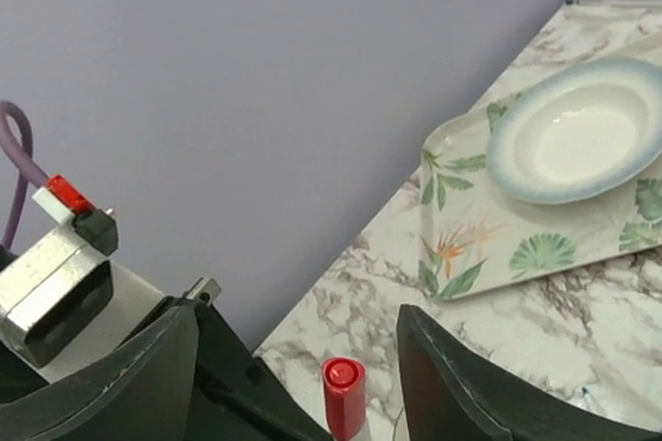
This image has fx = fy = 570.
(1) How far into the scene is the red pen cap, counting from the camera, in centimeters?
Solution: The depth is 15.9 cm.
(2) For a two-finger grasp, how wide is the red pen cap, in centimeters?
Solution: The red pen cap: about 1.1 cm.
